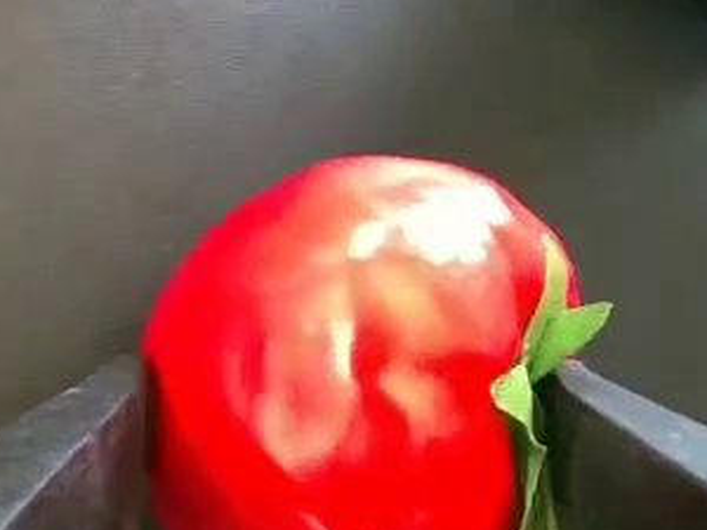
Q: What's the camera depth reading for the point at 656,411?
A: 8.9 cm
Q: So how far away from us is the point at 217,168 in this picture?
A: 13.9 cm
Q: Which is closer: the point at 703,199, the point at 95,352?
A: The point at 95,352
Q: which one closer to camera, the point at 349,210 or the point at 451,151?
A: The point at 349,210
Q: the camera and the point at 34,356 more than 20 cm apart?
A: No
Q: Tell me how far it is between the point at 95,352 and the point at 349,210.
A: 5.1 cm
